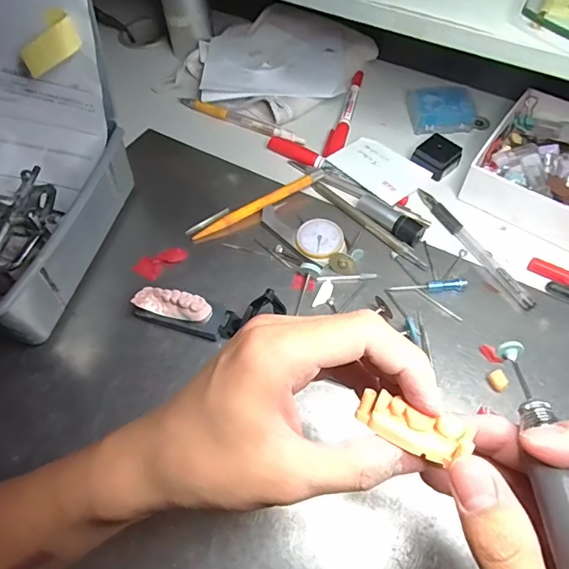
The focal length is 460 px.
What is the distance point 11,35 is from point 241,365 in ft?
1.059

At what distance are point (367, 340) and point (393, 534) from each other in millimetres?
157

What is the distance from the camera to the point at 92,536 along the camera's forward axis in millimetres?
194

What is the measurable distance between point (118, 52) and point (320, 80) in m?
0.256

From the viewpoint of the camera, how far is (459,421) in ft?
0.589

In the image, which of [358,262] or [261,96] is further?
[261,96]

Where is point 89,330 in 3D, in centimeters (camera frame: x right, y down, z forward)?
(-14.7, 3.4, 34.5)

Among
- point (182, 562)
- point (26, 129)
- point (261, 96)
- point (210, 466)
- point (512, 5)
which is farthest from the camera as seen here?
point (261, 96)

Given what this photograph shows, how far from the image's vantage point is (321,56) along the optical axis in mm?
484

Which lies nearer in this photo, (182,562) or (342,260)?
(182,562)

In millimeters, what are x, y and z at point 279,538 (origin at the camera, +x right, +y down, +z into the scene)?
(-3, 146, 264)

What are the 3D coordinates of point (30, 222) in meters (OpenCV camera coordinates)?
(-0.172, -0.042, 0.310)

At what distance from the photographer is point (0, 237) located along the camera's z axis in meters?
0.308

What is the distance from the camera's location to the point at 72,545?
193mm

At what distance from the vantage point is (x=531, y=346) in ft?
1.076

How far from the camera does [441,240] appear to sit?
1.241 ft

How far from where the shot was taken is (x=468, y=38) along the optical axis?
0.312 meters

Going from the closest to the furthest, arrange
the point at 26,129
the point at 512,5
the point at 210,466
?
the point at 210,466 → the point at 512,5 → the point at 26,129

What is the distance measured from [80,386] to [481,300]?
299mm

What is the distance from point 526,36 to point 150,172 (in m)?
0.316

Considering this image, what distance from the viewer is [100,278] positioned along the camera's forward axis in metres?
0.365

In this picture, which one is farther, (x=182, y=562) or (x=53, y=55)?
(x=53, y=55)

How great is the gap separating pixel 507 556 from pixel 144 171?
0.397m
